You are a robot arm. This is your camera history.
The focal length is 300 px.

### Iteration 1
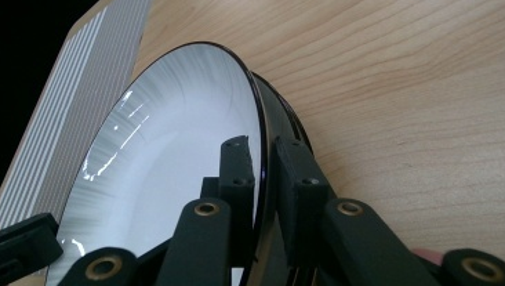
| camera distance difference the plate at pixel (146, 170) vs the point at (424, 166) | 7 centimeters |
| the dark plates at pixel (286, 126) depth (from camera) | 11 centimeters |

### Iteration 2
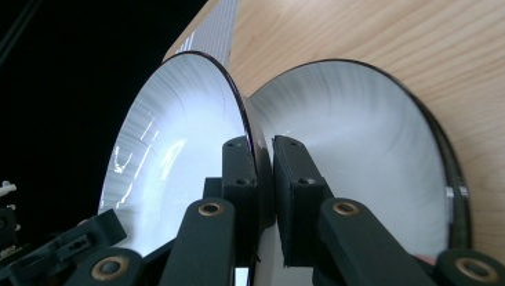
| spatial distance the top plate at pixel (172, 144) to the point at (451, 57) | 16 centimeters |
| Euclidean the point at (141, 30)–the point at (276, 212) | 138 centimeters |
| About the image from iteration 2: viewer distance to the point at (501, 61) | 14 centimeters |
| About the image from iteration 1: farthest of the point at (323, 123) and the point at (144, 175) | the point at (144, 175) |

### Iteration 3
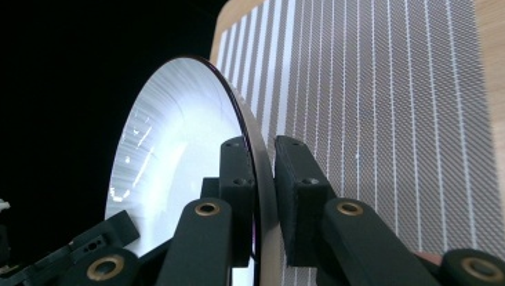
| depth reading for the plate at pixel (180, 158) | 18 centimeters |
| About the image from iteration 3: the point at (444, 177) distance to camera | 17 centimeters |

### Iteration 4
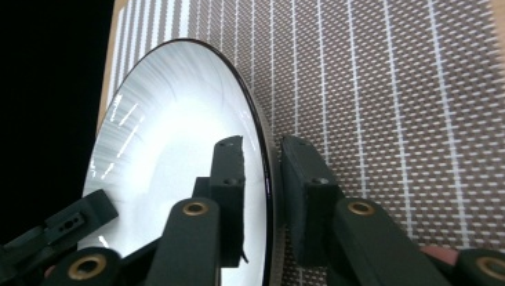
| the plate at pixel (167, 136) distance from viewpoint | 19 centimeters |
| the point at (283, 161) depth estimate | 9 centimeters |
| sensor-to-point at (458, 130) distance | 8 centimeters |
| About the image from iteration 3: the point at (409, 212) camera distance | 18 centimeters |
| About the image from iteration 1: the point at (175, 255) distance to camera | 5 centimeters |
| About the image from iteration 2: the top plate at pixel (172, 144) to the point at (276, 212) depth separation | 10 centimeters |
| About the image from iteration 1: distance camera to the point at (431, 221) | 12 centimeters |
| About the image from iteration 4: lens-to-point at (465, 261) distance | 6 centimeters |
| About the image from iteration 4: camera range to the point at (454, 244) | 8 centimeters |
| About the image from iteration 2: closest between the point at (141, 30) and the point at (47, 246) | the point at (47, 246) |
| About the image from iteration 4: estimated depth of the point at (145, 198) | 20 centimeters |
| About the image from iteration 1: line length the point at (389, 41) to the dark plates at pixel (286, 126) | 9 centimeters |
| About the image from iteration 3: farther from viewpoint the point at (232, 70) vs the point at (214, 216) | the point at (232, 70) |
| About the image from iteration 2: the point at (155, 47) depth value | 130 centimeters |
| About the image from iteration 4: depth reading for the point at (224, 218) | 7 centimeters |
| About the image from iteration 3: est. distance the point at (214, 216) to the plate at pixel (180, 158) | 12 centimeters |
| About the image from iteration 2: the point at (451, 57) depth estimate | 15 centimeters |
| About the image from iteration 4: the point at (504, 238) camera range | 7 centimeters |
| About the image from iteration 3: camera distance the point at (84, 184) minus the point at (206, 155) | 74 centimeters |
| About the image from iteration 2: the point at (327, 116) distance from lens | 19 centimeters |
